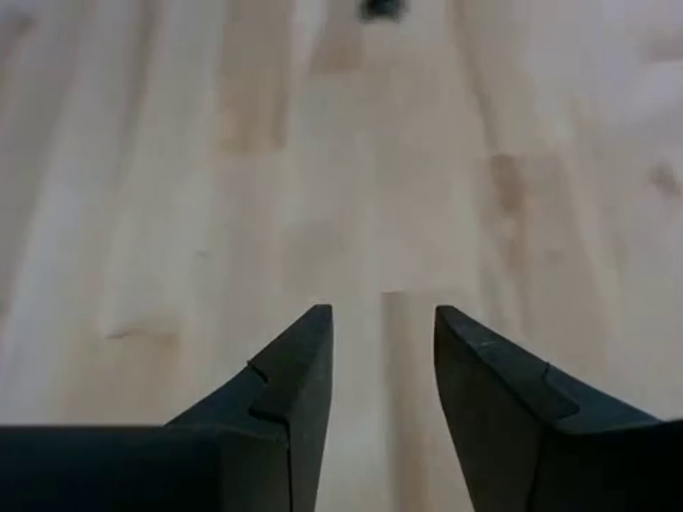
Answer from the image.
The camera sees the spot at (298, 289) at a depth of 20 centimeters.
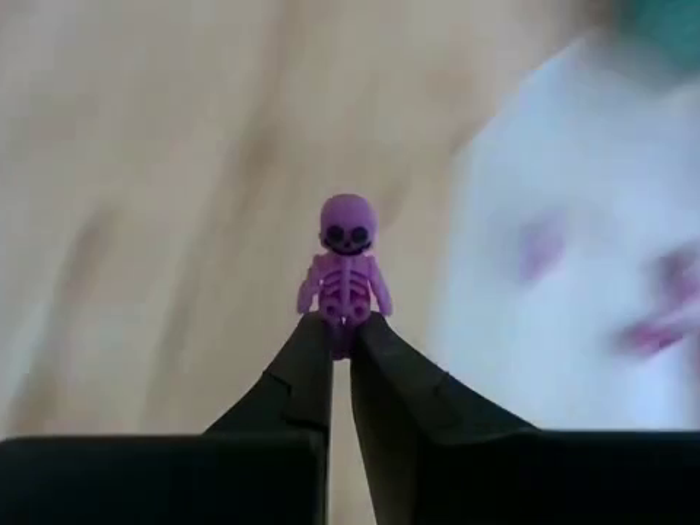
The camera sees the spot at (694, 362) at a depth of 30 centimeters.
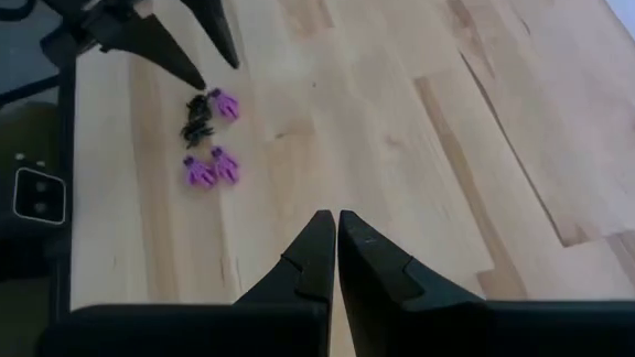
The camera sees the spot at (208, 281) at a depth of 27 centimeters.
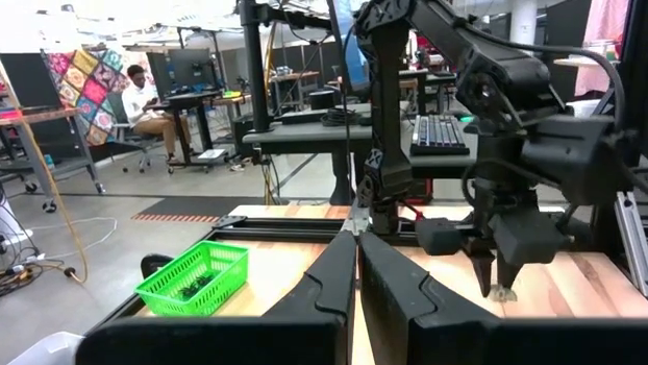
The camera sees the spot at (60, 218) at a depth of 335 centimeters.
